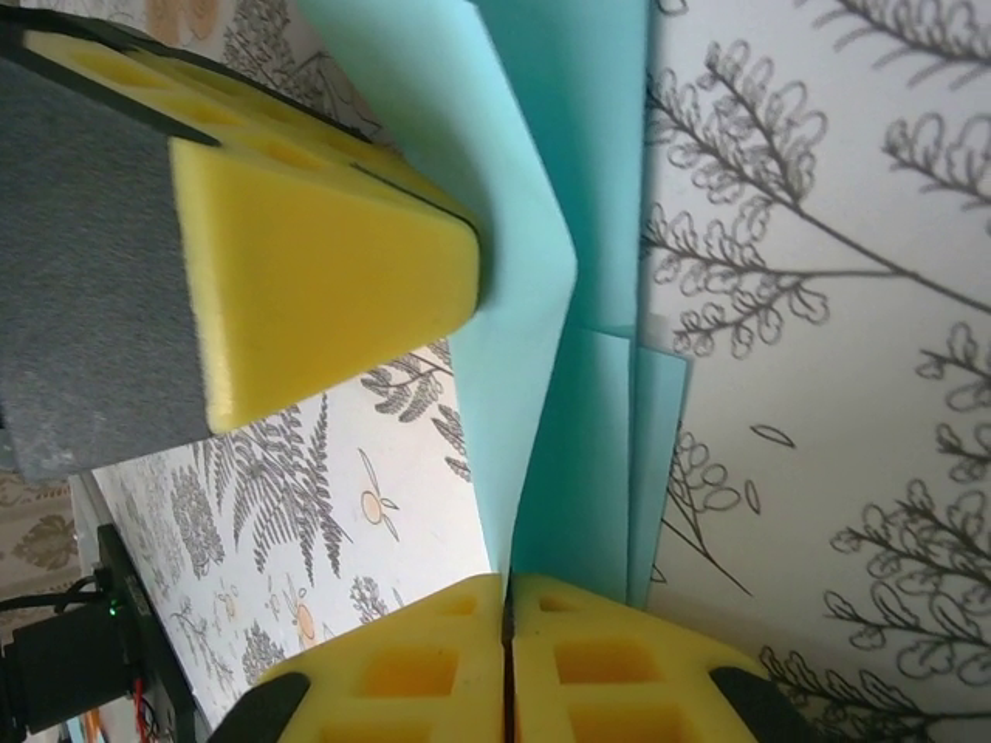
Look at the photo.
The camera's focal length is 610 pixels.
(1) gripper-frame offset to the paper near (x=573, y=465)? In cm, please. Format: JSON Count right and down and forward as positive.
Solution: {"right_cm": 0.9, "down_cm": -2.3, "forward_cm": 0.4}
